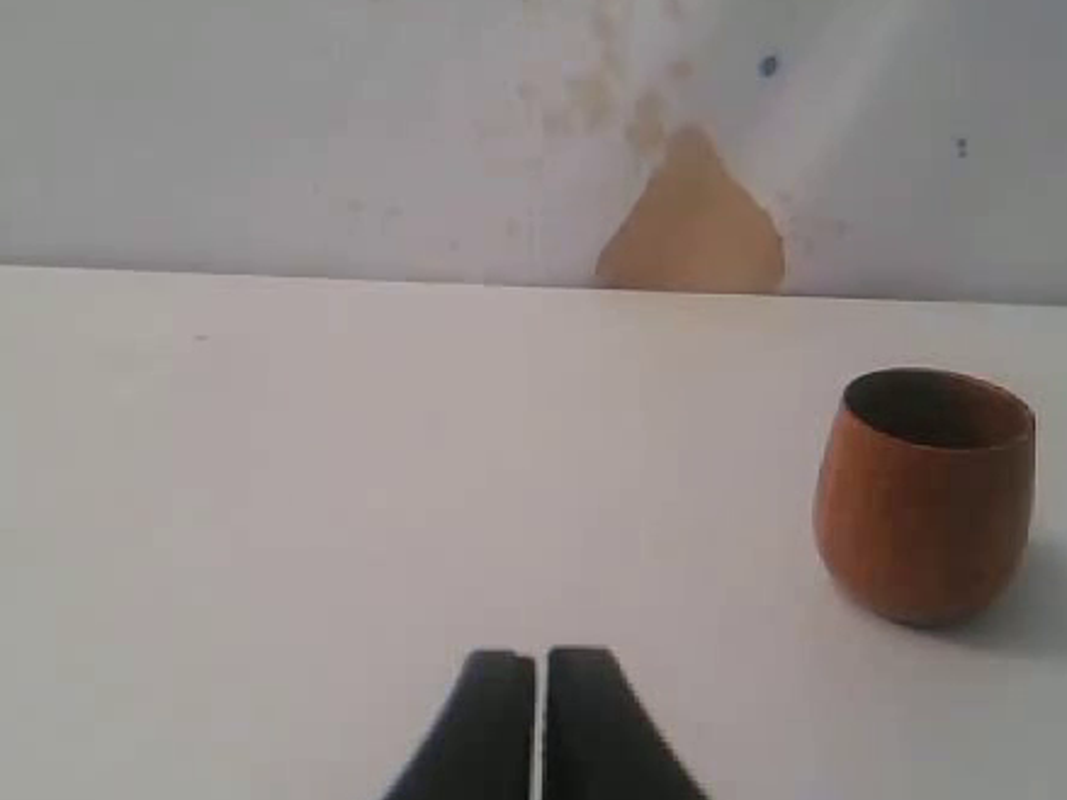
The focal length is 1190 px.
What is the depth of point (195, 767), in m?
0.378
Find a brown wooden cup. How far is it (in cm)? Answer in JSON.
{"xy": [924, 494], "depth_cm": 41.0}
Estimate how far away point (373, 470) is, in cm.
54.4
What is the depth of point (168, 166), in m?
0.734
